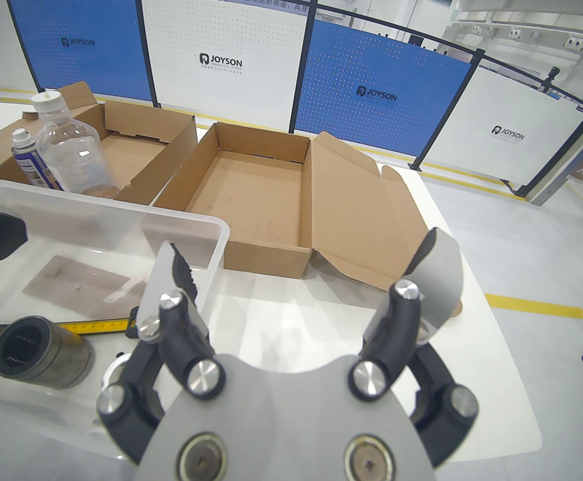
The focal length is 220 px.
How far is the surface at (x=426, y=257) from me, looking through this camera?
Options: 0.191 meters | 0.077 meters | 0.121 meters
0.077 meters
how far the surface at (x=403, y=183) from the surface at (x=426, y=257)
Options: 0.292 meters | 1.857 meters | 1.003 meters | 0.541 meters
0.541 meters
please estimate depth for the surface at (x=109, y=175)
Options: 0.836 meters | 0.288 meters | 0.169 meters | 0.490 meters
0.288 meters
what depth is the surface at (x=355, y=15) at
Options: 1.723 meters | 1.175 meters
1.723 meters
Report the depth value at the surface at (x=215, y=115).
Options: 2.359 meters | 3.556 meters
2.359 meters
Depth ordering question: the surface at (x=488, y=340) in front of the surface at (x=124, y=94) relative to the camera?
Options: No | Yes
Yes
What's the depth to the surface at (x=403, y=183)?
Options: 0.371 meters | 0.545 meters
0.545 meters
